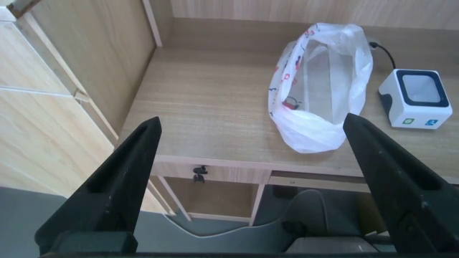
Set the gripper width for the bag at (x=315, y=79): how wide is it? Tell me briefly. roughly 194 mm
which is nearer, the bag at (x=315, y=79) or the scanner at (x=415, y=97)
Tell me briefly. Should be the scanner.
